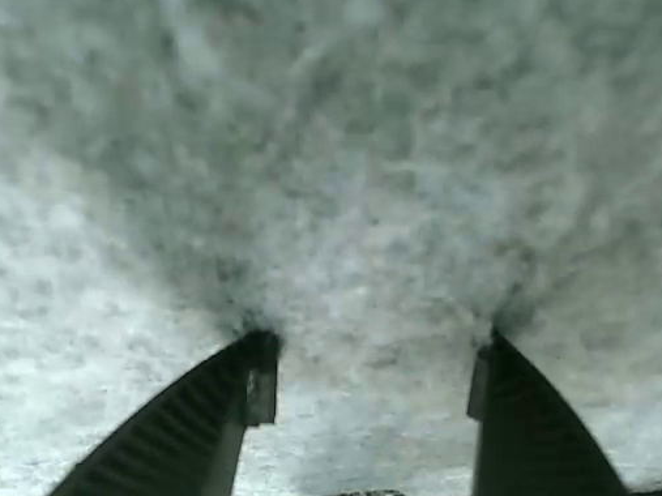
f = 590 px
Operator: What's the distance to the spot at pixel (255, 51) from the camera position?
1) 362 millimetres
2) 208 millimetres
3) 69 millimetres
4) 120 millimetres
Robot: 3
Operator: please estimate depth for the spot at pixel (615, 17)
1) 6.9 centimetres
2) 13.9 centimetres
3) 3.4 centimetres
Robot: 1
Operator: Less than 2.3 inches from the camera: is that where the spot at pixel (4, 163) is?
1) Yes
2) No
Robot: 2
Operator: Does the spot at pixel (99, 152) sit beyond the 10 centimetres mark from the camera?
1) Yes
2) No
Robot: 2
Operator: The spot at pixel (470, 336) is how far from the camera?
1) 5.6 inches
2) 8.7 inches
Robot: 1
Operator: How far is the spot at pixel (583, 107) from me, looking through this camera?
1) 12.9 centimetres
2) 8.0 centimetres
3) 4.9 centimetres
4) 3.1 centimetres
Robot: 2
